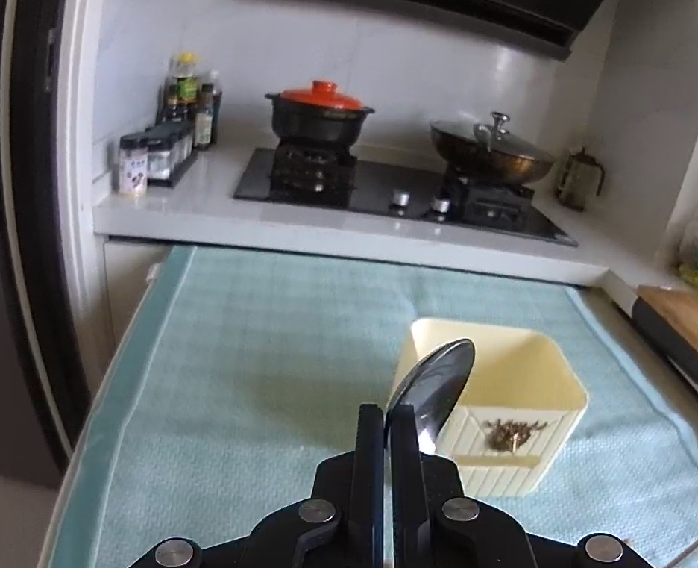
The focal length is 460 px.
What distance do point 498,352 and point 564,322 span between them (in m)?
0.363

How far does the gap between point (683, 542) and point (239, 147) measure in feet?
4.107

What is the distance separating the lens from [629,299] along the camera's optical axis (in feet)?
2.599

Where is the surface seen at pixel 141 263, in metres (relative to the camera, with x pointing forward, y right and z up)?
(0.784, -0.381, 0.039)

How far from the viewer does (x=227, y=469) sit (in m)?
0.394

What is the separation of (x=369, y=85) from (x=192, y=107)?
48.6cm

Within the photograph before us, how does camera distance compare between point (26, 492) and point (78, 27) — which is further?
point (26, 492)

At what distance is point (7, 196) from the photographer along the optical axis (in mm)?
622

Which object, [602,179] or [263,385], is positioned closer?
[263,385]

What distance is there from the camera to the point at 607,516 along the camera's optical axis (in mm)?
385

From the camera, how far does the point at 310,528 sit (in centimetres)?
7.4

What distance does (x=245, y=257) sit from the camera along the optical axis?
2.486 ft

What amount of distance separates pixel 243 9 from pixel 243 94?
24.5cm

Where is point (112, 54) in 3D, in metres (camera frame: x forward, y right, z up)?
(0.662, -0.422, 0.404)

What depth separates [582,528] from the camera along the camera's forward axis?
0.372 meters

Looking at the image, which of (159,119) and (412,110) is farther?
(412,110)

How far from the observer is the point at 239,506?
36.3 centimetres

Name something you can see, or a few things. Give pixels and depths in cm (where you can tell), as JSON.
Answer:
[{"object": "cream utensil holder", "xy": [498, 404]}, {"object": "metal spoon", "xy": [436, 389], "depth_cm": 12.9}]
